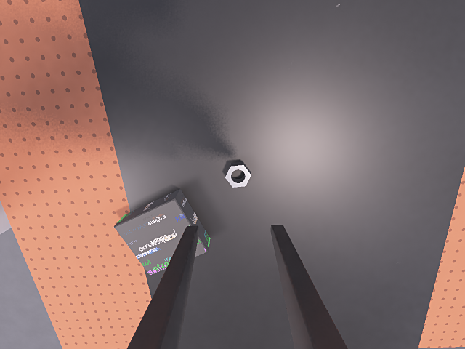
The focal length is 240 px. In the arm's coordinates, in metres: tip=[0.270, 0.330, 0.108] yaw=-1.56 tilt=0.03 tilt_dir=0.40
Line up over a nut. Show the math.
Nut: at (237, 181)
Going straight down, the gripper lands at: (235, 175)
Gap right in the image ≈ 0.002 m
Gap up in the image ≈ -0.004 m
Image right, in the arm's axes = (cos(yaw), sin(yaw)) = (cos(-1.56), sin(-1.56)) = (0.011, -1.000)
Image up, in the arm's axes = (-sin(yaw), cos(yaw)) = (1.000, 0.011)
Move = gap right × image right + gap up × image up = 0.002 × (0.011, -1.000) + (-0.004) × (1.000, 0.011) = (-0.004, -0.002) m
Goal = tip + move = (0.270, 0.330) + (-0.004, -0.002) = (0.266, 0.328) m
Length of the move = √((-0.004)² + (-0.002)²) = 0.004 m
Lined up to begin with (within 0.02 m)? 0.004 < 0.02, so yes
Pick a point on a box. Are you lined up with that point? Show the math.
Box: at (160, 230)
Going straight down, the gripper lands at: (235, 175)
Gap right in the image ≈ -0.066 m
Gap up in the image ≈ -0.043 m
Image right, in the arm's axes = (cos(yaw), sin(yaw)) = (cos(-1.56), sin(-1.56)) = (0.011, -1.000)
Image up, in the arm's axes = (-sin(yaw), cos(yaw)) = (1.000, 0.011)
Move = gap right × image right + gap up × image up = -0.066 × (0.011, -1.000) + (-0.043) × (1.000, 0.011) = (-0.044, 0.066) m
Goal = tip + move = (0.270, 0.330) + (-0.044, 0.066) = (0.226, 0.396) m
Length of the move = √((-0.044)² + 0.066²) = 0.079 m
Lined up (within 0.02 m)? 0.079 ≥ 0.02, so no
